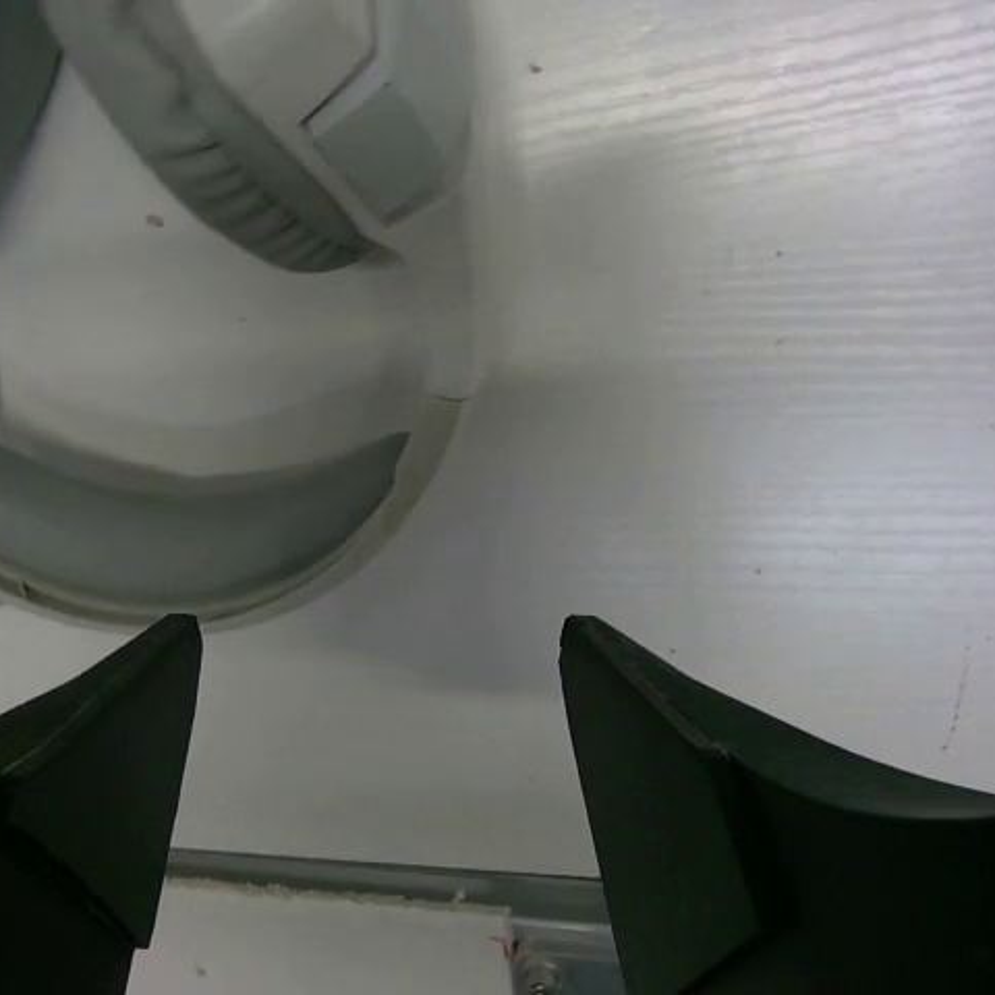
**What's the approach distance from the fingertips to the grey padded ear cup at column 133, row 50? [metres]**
0.044 m.

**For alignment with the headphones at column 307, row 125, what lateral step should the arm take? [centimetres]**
Left 1.0 cm.

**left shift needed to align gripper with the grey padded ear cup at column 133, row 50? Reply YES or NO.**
YES.

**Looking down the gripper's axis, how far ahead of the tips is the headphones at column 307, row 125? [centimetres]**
4.4 cm.

